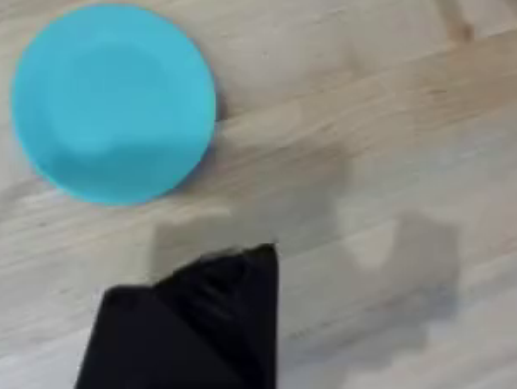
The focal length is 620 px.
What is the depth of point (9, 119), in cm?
35.9
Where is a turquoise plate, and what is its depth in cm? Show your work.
Position in the image: (113, 103)
Opposite edges: (12, 104), (218, 104)
Size in the image = 218 - 12 = 206 px
Actual size ≈ 11.6 cm
Depth = focal length * actual size / size in the image = 620 * 11.6 / 206 = 34.9 cm
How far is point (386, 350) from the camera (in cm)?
39.3
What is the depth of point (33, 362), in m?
0.362
